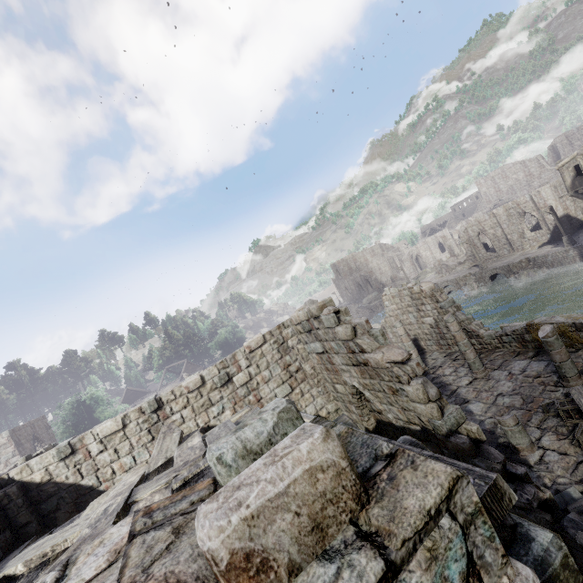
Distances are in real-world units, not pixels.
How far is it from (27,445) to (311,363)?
29020 mm

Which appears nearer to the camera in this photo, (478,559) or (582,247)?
(478,559)

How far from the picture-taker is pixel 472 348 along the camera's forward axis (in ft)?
45.9

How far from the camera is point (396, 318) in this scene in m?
21.2

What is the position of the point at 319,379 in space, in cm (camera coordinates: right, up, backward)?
(107, -340, -1127)

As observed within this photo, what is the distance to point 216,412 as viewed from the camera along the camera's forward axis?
10039 millimetres

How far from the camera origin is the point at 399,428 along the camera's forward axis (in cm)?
801

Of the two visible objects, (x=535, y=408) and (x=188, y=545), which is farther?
(x=535, y=408)

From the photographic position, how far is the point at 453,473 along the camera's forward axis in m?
1.14

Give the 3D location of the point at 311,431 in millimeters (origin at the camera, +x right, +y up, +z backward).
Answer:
(89, -607, -1265)

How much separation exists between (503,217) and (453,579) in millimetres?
49189

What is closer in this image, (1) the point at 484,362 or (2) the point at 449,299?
(1) the point at 484,362

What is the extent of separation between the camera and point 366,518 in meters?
1.14

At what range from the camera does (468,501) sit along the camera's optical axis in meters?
1.09

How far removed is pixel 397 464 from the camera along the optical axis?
133 centimetres

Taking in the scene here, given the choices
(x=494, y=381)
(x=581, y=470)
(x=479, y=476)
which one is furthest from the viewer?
(x=494, y=381)

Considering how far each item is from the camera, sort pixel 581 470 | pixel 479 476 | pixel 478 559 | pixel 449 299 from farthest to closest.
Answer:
pixel 449 299, pixel 581 470, pixel 479 476, pixel 478 559

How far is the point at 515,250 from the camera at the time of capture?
40.3m

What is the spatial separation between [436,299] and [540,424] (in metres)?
8.62

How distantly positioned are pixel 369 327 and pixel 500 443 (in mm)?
6538

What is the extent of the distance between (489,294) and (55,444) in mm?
41358

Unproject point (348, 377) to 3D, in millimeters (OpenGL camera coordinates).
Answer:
(1822, -2755, -9328)

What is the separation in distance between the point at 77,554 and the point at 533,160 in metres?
70.0
